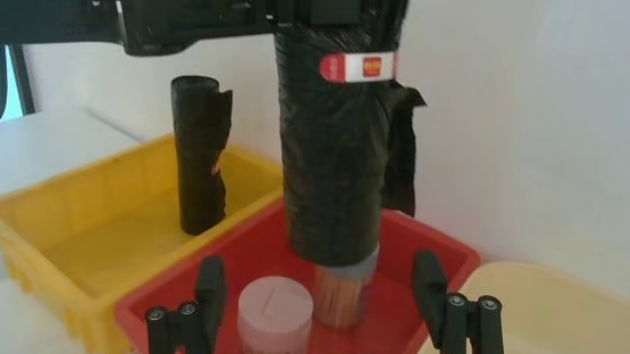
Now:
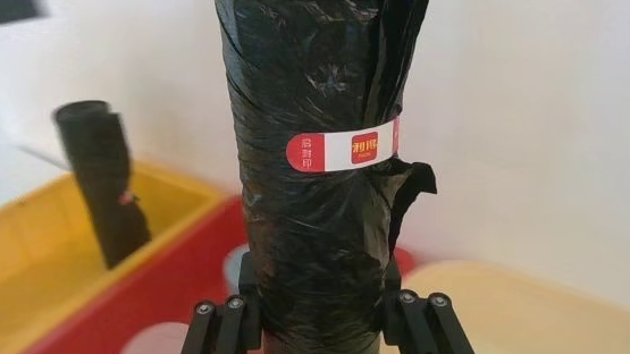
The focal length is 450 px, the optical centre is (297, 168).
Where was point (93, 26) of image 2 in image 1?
hidden
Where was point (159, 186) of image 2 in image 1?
[238, 164]
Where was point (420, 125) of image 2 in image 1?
[507, 138]
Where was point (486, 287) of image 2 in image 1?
[543, 290]
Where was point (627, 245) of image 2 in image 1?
out of view
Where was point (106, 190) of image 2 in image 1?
[203, 158]
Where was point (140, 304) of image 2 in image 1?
[232, 263]
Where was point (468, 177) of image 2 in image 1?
[543, 190]
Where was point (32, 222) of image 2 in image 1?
[120, 180]
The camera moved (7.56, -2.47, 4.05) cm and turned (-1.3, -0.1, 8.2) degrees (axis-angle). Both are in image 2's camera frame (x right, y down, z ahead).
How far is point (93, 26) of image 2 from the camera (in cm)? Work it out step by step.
Match in image 1: hidden, so can't triangulate
Depth by eye: about 46.3 cm
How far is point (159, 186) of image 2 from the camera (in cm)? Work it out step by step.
Match in image 1: (238, 164)
Lens distortion: small
Corrected for the turn = (238, 164) rotated by (1.3, 0.1, -8.2) degrees = (238, 162)
Parallax in x = 238 - 159 = 79 px
Pixels from centre = 238 - 297 = -59 px
Depth = (focal length * move right - pixels from centre * move ahead) / parallax = (450 * 7.56 - (-59) * 4.05) / 79 = (3402 - (-238.95)) / 79 = 3640.95 / 79 = 46.1 cm
